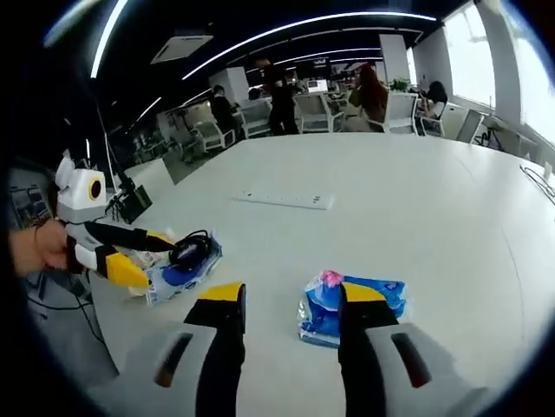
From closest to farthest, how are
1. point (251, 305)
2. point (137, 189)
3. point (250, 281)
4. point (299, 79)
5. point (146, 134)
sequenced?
point (251, 305) < point (250, 281) < point (137, 189) < point (299, 79) < point (146, 134)

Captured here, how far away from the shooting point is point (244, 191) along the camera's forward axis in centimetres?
55.1

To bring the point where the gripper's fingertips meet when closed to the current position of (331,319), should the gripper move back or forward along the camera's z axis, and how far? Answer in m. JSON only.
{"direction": "forward", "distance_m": 0.067}

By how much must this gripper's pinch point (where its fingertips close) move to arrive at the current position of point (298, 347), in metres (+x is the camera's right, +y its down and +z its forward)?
(0.004, 0.129, 0.054)

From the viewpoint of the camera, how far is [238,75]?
4.609 m

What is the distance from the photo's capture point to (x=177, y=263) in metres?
0.314

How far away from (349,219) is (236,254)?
237 millimetres

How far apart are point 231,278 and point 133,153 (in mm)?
5872

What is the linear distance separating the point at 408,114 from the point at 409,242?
5.884ft

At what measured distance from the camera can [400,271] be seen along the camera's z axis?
0.761 feet

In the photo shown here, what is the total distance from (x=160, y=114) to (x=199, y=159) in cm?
240.7

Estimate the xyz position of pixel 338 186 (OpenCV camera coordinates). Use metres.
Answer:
(0.134, -0.044, 0.462)

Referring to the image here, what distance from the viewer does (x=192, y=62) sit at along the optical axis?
3.433 metres

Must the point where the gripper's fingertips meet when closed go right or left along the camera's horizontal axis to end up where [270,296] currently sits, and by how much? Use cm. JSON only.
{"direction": "left", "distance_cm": 3.6}

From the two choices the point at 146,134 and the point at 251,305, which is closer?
the point at 251,305

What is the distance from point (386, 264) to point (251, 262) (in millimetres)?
236

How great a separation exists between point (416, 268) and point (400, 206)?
0.533 ft

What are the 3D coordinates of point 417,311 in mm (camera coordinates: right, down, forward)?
(180, 149, 170)

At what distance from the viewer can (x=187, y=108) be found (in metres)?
4.499

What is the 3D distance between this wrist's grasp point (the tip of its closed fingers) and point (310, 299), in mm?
105

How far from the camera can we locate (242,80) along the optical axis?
474.4 cm

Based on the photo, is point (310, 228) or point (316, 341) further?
point (310, 228)

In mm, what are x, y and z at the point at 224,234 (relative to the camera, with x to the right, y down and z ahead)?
(-146, 71, 403)

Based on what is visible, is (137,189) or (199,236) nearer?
(199,236)

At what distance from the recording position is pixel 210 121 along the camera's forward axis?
108.08 inches

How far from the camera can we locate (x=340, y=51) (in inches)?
149.50

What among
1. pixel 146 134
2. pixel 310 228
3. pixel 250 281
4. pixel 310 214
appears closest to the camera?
pixel 250 281
